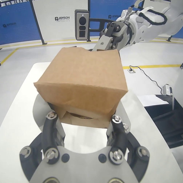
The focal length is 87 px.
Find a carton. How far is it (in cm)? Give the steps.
Position in the image: (83, 76)
Opposite edges: (33, 84), (128, 90)
Size in pixels = sqrt((128 - 33)^2 + (90 - 84)^2) = 95 px
Physical size: about 8.1 cm
Depth = focal length * physical size / size in pixels = 87 * 8.1 / 95 = 7.4 cm
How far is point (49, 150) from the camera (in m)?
0.060
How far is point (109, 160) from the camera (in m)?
0.057
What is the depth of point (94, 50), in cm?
16.0
